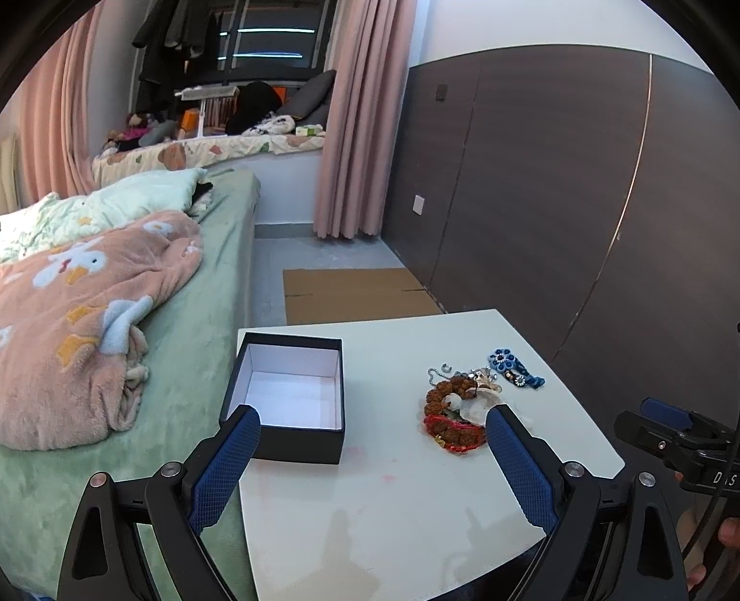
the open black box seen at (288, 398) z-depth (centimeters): 28.7
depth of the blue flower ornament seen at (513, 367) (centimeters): 37.2
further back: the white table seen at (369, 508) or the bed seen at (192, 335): bed
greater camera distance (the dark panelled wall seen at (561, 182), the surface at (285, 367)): dark panelled wall seen at (561, 182)
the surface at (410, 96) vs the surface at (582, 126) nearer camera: surface at (582, 126)
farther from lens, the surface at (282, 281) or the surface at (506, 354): surface at (282, 281)
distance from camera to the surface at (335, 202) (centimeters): 157.3
